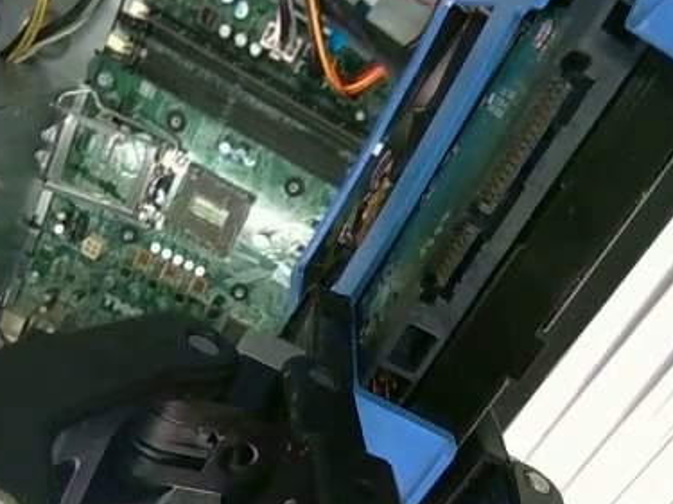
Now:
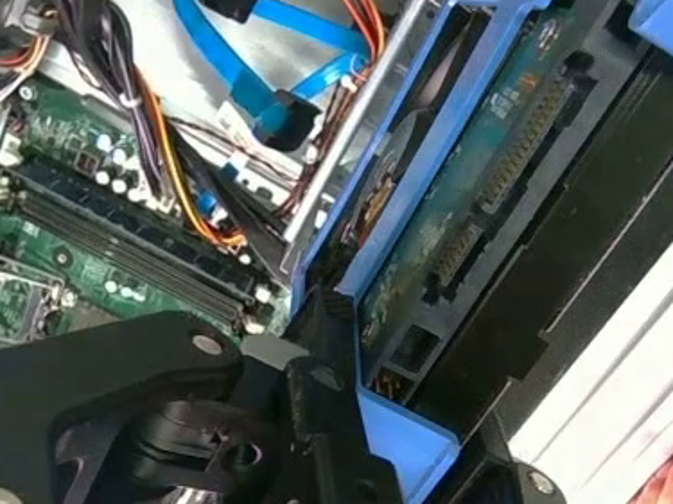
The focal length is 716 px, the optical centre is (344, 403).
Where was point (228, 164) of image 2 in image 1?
[361, 0]
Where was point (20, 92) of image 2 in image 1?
out of view
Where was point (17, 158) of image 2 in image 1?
[145, 8]
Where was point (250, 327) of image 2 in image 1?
hidden
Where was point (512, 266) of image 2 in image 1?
moved
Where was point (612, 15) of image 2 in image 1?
moved
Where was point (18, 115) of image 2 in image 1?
out of view
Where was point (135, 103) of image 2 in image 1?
out of view
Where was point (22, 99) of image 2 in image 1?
out of view
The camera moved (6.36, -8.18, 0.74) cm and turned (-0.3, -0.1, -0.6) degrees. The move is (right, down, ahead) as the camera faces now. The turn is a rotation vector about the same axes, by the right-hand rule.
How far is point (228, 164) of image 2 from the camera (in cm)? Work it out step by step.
Same point in image 1: (361, 0)
Lens distortion: small
With the camera's turn undone = (361, 0) rotated by (0.3, 0.1, 0.6) degrees = (367, -5)
Parallax in y = -5 − 164 = -169 px
Pixels from centre = -5 − 403 = -408 px
Depth = (focal length × move down − pixels from centre × move ahead) / parallax = (716 × (-8.18) − (-408) × 0.74) / (-169) = (-5856.88 − (-301.92)) / (-169) = -5554.96 / (-169) = 32.9 cm
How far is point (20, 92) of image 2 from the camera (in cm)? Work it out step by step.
Same point in image 1: out of view, so can't triangulate
Depth ≈ 34.7 cm
